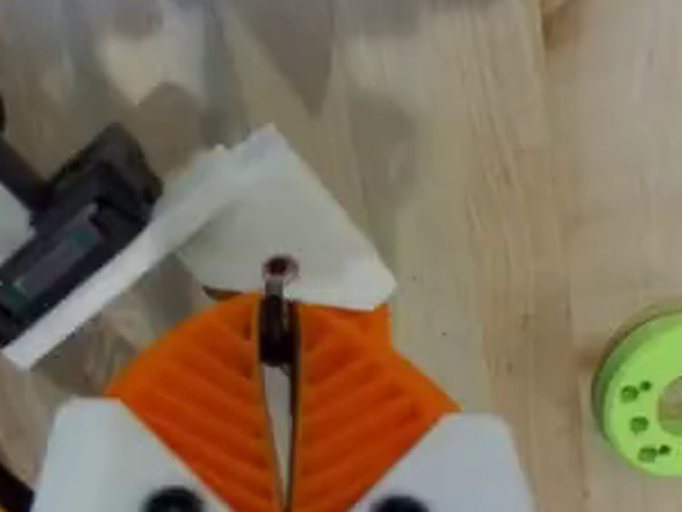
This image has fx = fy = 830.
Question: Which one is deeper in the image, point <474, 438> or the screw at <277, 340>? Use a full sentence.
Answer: Ranking the screw at <277, 340> and point <474, 438> by depth, the farther comes out as the screw at <277, 340>.

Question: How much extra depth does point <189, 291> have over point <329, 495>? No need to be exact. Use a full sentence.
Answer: Seen from the camera, point <189, 291> lies further off than point <329, 495> by about 26 centimetres.

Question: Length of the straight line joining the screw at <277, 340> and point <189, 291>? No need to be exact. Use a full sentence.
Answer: A string stretched from the screw at <277, 340> to point <189, 291> would measure 23 centimetres.

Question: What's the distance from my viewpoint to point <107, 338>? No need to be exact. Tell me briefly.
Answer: In camera coordinates, point <107, 338> has a depth of 41 centimetres.

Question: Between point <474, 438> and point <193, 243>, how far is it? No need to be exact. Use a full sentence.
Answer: Measured in 3D, the distance from point <193, 243> to point <474, 438> is 9 centimetres.

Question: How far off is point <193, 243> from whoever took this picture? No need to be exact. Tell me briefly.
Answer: The camera is separated from point <193, 243> by 21 centimetres.

